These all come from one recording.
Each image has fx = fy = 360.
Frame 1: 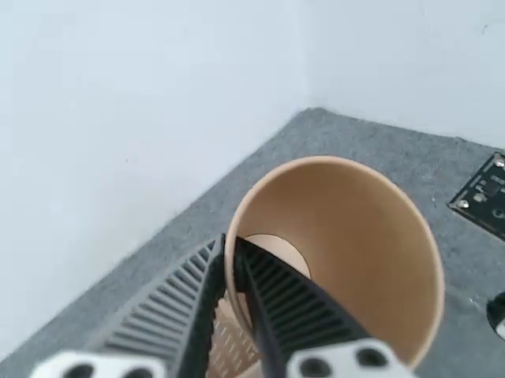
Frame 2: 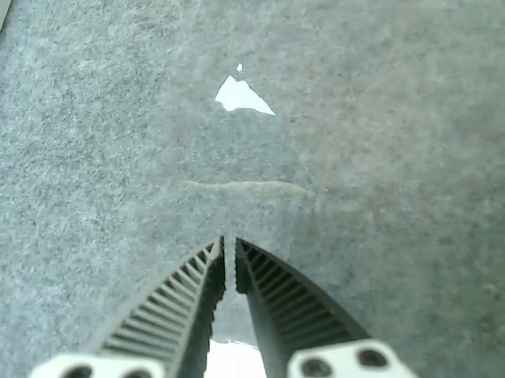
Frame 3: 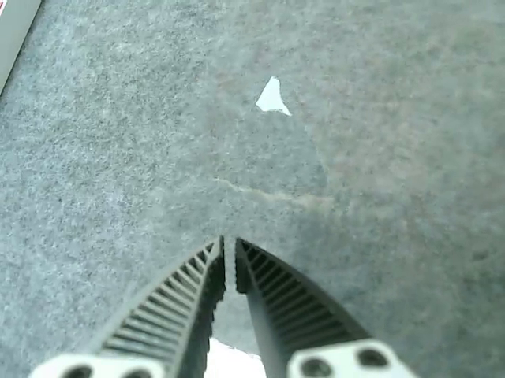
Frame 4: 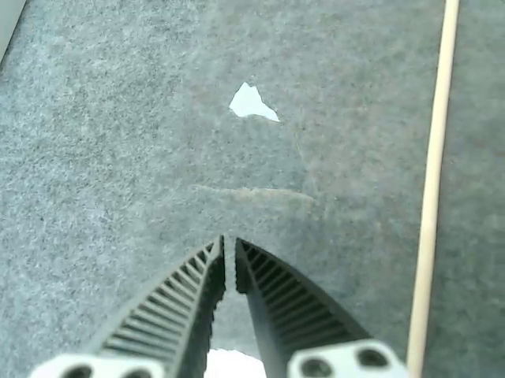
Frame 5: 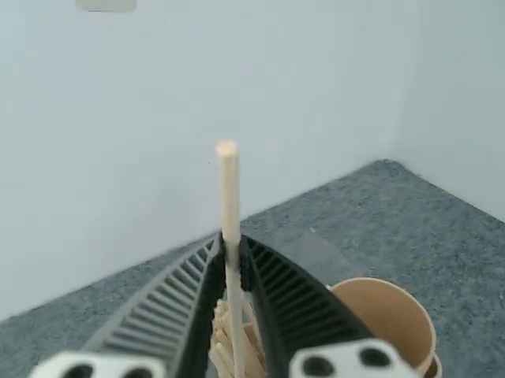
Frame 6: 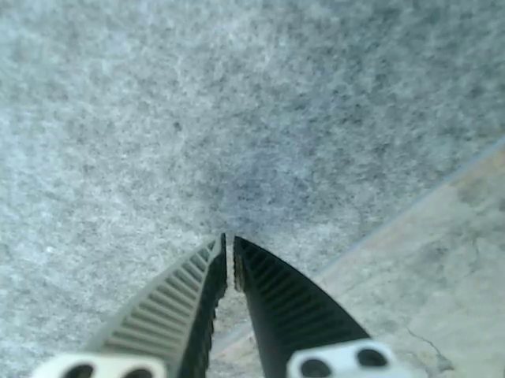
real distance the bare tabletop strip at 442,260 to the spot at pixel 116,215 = 4.8 inches
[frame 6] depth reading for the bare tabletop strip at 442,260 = 5.6 inches
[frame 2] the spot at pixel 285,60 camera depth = 7.4 inches
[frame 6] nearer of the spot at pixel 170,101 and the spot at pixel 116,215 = the spot at pixel 170,101
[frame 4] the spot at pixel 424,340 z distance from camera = 5.7 inches
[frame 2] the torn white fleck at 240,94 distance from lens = 7.5 inches
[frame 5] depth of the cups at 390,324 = 10.8 inches
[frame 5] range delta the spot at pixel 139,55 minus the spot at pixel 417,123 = -11.6 inches
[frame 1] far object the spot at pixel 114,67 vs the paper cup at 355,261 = the spot at pixel 114,67
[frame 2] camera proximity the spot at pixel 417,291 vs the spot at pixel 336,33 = the spot at pixel 417,291
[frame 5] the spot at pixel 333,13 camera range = 20.2 inches
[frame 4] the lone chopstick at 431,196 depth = 6.2 inches
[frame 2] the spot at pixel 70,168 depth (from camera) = 8.3 inches
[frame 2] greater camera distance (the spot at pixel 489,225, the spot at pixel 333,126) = the spot at pixel 333,126
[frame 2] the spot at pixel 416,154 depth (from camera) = 6.3 inches
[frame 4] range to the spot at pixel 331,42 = 7.5 inches
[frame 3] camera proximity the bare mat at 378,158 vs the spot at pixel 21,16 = the bare mat at 378,158
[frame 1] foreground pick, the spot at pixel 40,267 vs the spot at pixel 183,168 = the spot at pixel 40,267
